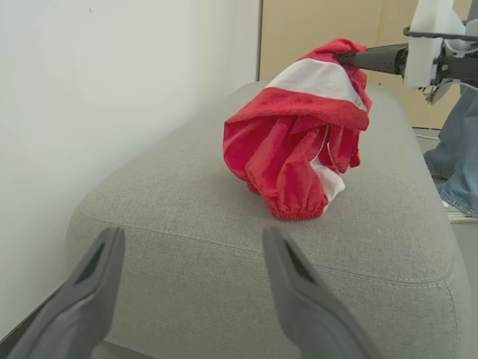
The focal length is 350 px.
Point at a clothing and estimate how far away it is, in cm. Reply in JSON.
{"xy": [291, 133], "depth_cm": 43.3}
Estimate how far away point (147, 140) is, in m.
1.059
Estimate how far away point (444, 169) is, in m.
1.281
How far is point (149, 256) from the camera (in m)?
0.492
